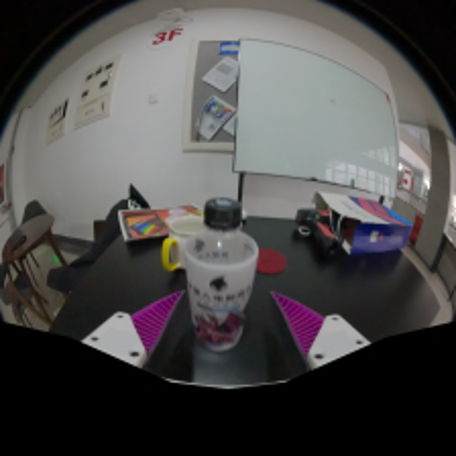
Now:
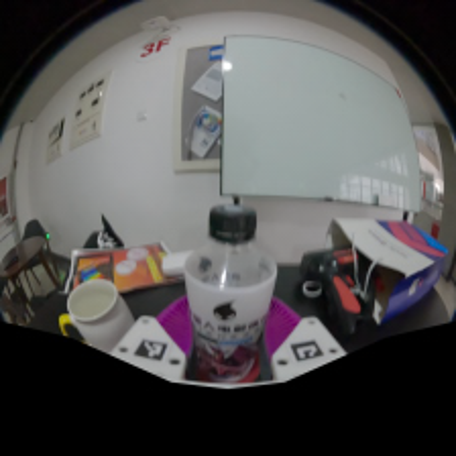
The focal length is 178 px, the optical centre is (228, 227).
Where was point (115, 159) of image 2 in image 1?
[124, 138]
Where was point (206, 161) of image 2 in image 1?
[212, 143]
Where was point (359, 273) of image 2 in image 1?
[333, 223]
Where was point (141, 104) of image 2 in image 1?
[152, 89]
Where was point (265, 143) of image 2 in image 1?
[268, 134]
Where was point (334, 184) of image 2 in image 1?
[319, 168]
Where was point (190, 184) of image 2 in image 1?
[197, 161]
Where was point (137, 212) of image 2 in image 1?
[145, 186]
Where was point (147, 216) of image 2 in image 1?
[155, 190]
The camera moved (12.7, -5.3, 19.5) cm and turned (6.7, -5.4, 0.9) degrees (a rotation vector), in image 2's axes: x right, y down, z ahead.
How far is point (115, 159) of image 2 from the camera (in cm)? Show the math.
In image 1: (124, 138)
Lens distortion: too large to triangulate
Depth: about 108.4 cm
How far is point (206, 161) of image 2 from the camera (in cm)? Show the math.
In image 1: (212, 143)
Lens distortion: too large to triangulate
Depth: about 102.3 cm
